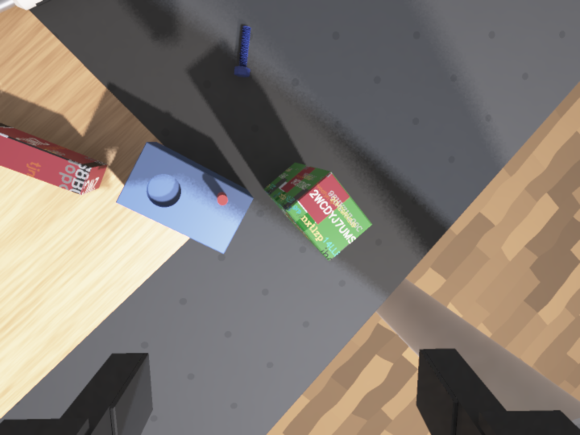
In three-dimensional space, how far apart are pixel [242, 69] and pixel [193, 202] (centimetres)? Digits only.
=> 10.1
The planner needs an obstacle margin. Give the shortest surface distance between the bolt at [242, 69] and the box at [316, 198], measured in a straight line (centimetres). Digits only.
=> 7.0
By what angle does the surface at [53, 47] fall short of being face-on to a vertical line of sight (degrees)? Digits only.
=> 0
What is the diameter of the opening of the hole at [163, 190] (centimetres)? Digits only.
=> 2.1
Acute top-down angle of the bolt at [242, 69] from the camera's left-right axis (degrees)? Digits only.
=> 83
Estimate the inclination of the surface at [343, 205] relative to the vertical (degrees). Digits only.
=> 90
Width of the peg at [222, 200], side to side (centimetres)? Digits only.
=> 0.6
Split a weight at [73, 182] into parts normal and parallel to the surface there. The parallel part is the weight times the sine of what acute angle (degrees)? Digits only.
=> 0
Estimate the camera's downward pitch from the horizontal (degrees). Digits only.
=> 75
